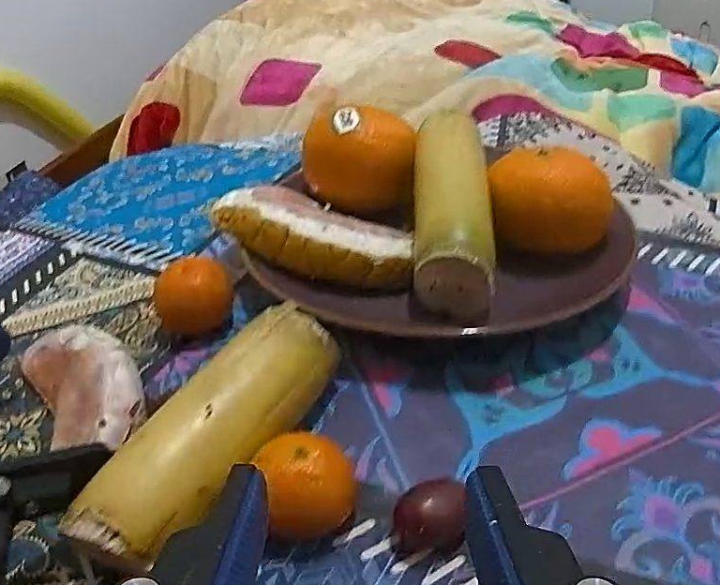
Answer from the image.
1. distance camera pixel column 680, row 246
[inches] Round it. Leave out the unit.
11
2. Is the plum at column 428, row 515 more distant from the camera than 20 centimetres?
no
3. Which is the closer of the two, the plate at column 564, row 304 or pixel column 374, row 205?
plate at column 564, row 304
